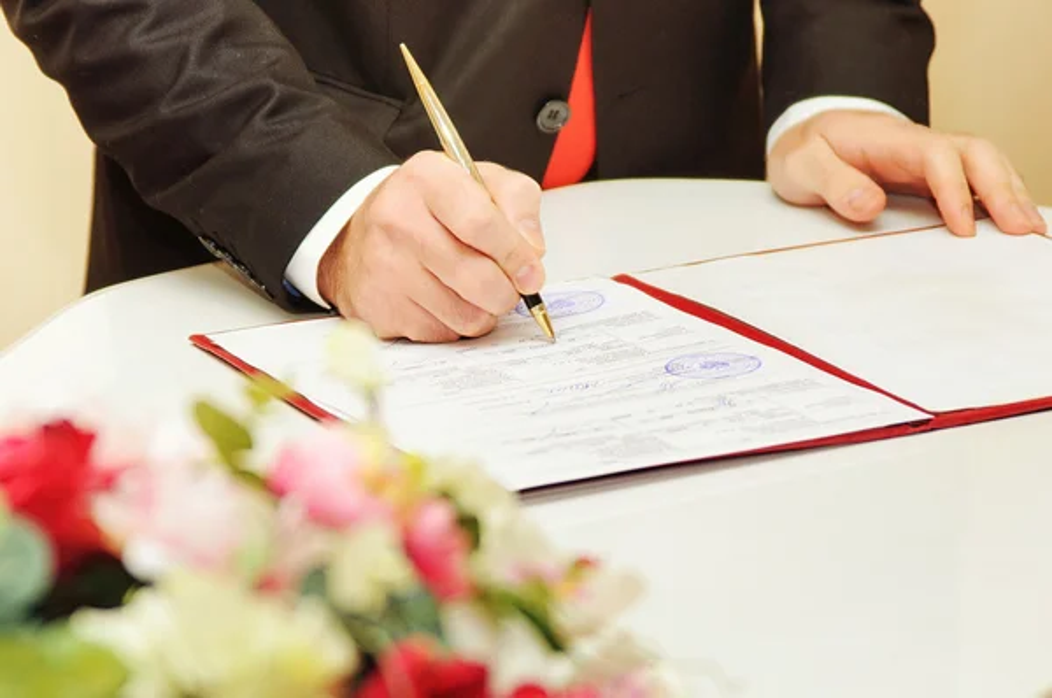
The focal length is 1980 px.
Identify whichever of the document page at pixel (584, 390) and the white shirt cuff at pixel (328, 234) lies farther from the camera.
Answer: That would be the white shirt cuff.
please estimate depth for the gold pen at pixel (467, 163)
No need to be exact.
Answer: Estimated at 33 in.
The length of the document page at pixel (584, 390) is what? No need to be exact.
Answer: About 11 in, I think.
